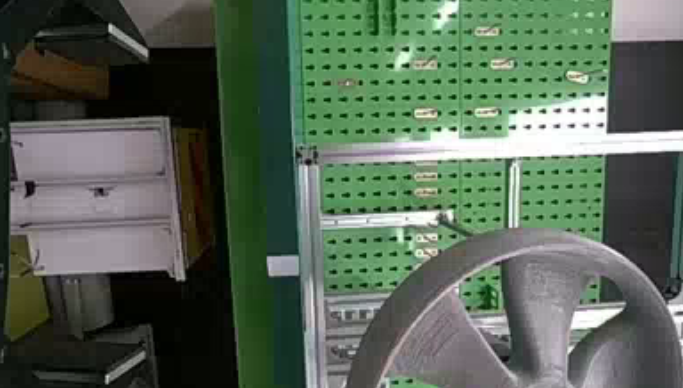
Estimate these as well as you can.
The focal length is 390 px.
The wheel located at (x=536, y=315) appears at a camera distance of thirty-one centimetres.
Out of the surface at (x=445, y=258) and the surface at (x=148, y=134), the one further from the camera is the surface at (x=148, y=134).
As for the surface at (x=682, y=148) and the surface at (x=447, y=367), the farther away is the surface at (x=682, y=148).
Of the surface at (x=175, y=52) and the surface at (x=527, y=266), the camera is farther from the surface at (x=175, y=52).
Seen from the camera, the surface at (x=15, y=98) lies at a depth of one hundred one centimetres.
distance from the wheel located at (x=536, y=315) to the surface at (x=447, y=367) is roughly eight centimetres
